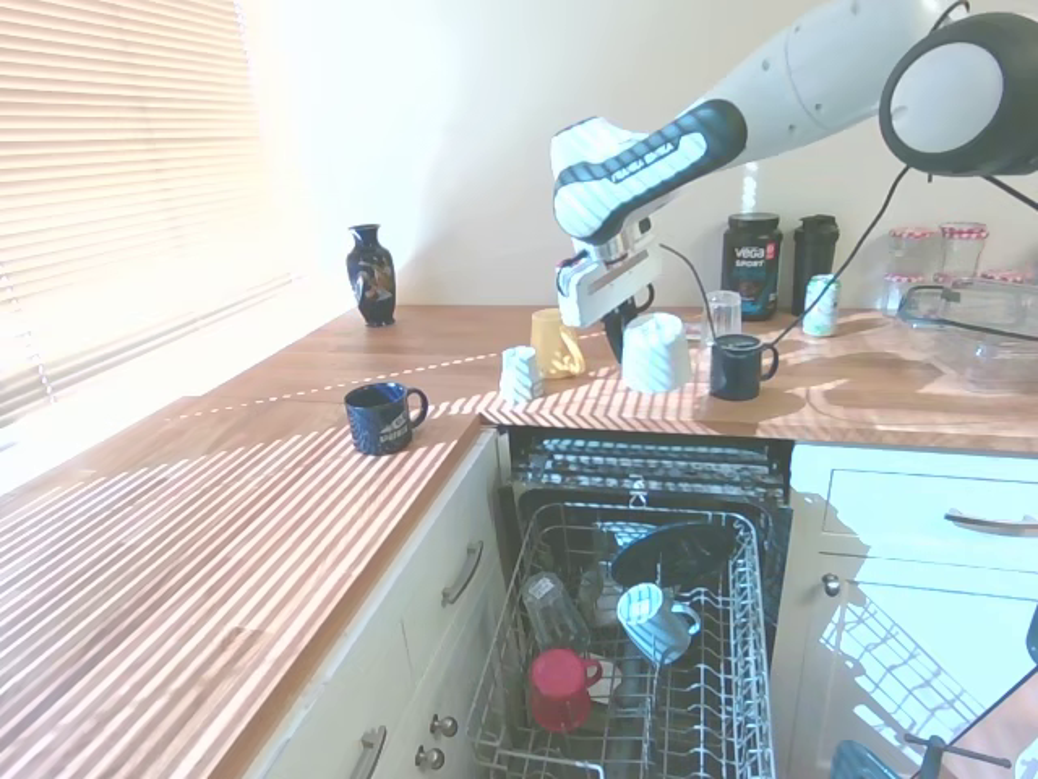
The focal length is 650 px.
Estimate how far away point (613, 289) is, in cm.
93.9
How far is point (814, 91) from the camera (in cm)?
56.6
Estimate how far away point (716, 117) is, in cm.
61.7
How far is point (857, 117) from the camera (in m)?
0.577
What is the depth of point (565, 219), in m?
0.773
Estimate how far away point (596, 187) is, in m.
0.730
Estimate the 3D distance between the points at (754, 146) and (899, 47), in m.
0.140
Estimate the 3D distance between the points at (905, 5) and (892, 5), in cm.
0.9
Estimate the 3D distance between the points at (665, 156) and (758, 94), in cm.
10.1
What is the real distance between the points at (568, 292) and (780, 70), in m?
0.380
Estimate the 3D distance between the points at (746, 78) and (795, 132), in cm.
6.8
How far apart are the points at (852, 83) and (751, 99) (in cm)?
8.9
